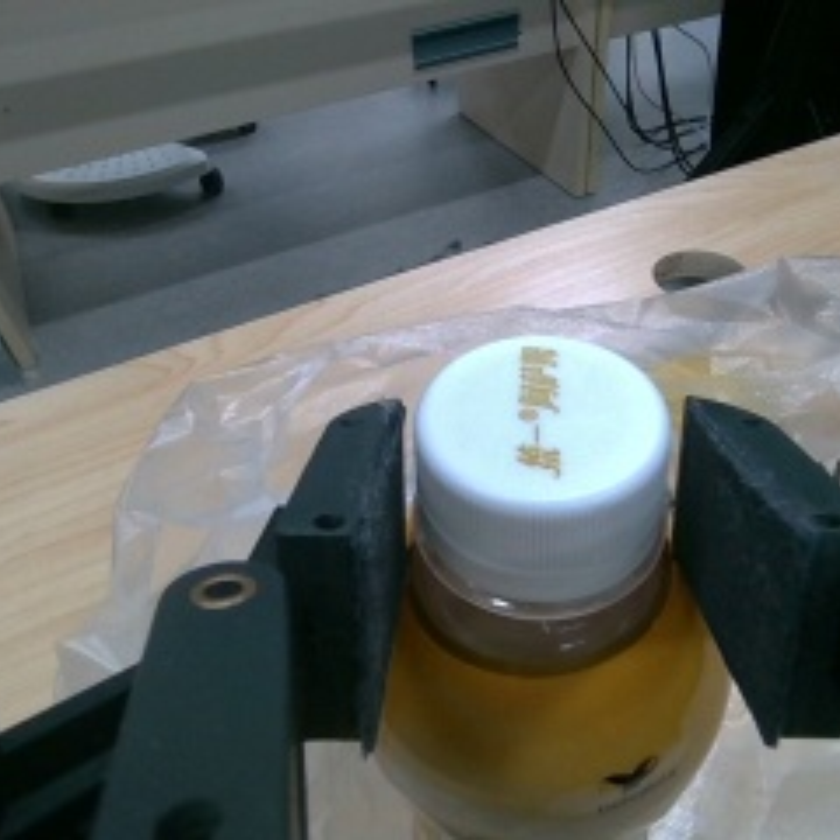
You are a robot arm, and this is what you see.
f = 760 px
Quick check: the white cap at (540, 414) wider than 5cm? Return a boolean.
False
